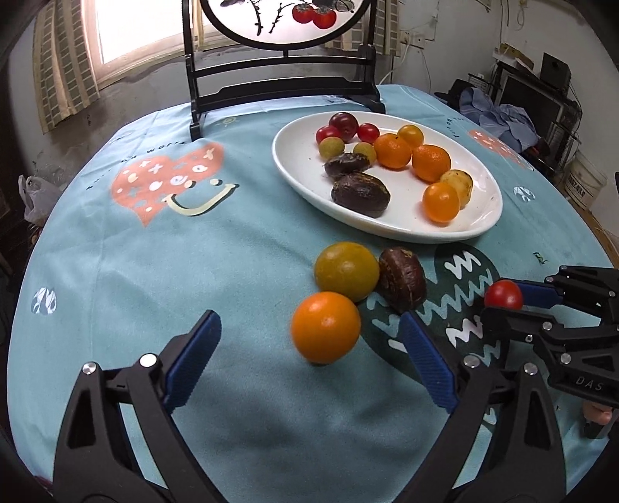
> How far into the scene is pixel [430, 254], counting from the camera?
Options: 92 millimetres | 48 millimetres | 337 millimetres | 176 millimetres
176 millimetres
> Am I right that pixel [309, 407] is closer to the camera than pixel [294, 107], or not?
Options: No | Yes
Yes
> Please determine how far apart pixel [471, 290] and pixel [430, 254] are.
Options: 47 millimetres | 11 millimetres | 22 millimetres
47 millimetres
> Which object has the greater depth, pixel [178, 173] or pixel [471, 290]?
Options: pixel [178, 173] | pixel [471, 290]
pixel [178, 173]
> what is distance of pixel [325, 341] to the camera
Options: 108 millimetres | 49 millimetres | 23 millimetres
108 millimetres
